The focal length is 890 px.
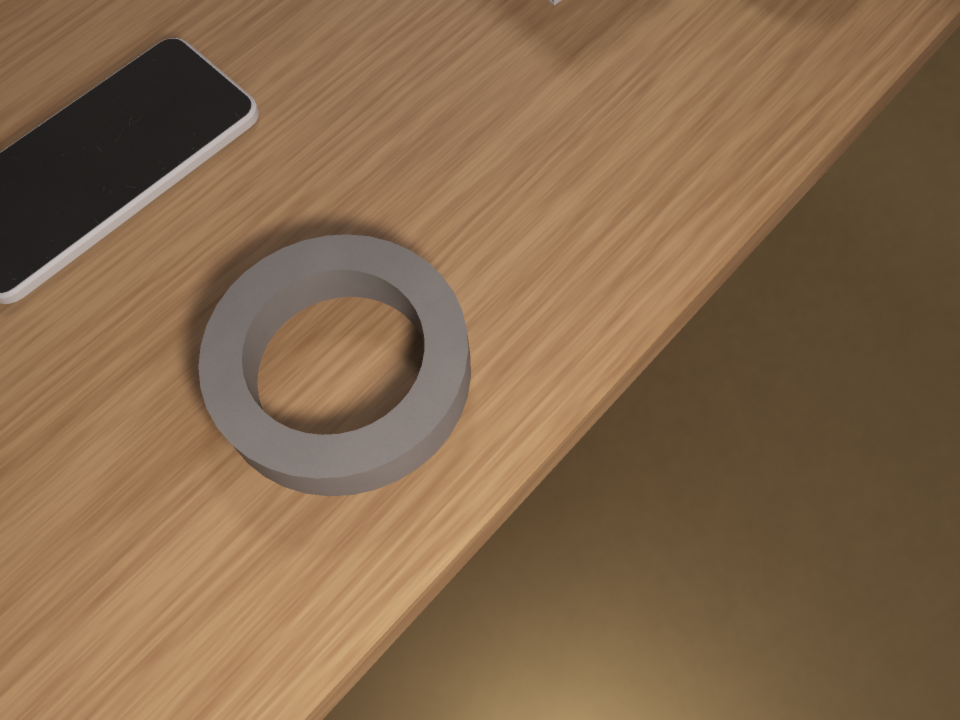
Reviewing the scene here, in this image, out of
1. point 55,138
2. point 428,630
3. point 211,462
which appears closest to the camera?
point 211,462

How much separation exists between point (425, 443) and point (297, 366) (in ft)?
0.25

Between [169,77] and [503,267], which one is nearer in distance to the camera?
[503,267]

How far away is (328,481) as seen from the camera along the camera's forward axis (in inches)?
13.75

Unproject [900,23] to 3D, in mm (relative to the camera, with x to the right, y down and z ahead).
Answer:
(218, -175, 463)

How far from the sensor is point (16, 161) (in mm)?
438

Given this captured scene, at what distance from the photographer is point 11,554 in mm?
362

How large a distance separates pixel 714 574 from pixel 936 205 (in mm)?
732

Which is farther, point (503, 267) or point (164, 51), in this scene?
point (164, 51)

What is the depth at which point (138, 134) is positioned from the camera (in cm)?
44.2

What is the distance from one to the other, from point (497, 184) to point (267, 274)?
120 mm

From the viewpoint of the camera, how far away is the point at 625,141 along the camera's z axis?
43.8 cm

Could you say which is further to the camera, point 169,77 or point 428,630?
point 428,630

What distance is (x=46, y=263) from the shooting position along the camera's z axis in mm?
412

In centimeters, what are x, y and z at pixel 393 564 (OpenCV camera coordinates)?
(-3.4, 8.1, 35.4)

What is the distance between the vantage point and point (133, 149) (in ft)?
1.44

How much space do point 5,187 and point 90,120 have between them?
0.05 m

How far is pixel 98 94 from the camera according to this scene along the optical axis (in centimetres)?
45.5

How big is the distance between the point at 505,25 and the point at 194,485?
285 millimetres

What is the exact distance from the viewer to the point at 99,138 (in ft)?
1.45

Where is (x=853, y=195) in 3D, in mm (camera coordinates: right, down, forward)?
(617, -272, 1472)

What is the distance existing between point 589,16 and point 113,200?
0.26 m

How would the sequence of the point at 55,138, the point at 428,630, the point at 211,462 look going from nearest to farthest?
1. the point at 211,462
2. the point at 55,138
3. the point at 428,630
